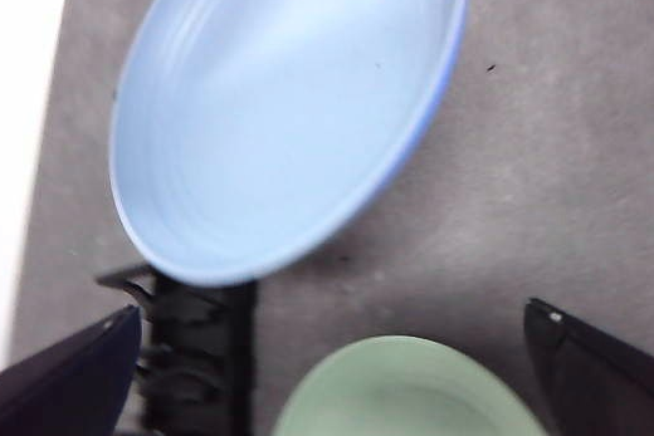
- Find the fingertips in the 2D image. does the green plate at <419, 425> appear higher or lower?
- lower
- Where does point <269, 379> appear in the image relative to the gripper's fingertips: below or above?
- below
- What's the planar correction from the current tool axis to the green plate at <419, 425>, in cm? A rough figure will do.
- right: 5 cm / down: 17 cm
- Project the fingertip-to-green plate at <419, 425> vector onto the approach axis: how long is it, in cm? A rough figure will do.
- 15 cm
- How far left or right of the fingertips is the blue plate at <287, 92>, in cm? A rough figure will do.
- left: 2 cm
